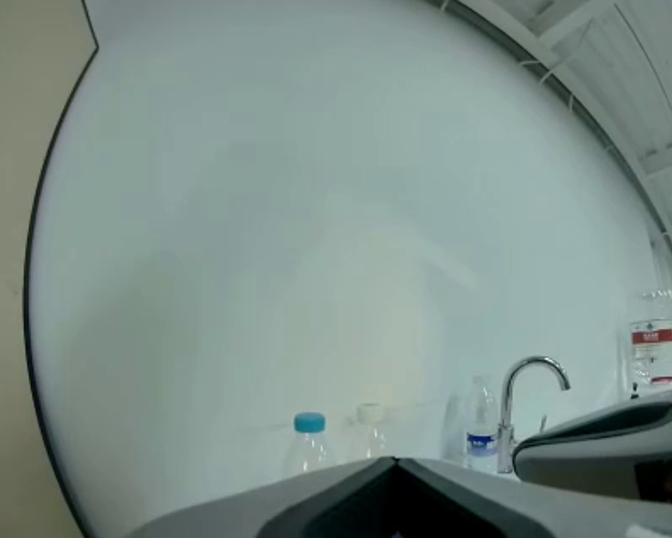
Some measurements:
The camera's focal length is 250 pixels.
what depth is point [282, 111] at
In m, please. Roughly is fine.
0.55 m.

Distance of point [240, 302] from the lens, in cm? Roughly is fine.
41 cm, roughly.

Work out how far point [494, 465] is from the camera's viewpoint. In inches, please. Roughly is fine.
Close to 13 in.

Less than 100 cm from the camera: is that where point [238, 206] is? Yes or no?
Yes.

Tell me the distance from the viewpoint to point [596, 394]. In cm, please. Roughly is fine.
61 cm from the camera.

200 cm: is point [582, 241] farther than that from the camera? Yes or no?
No.

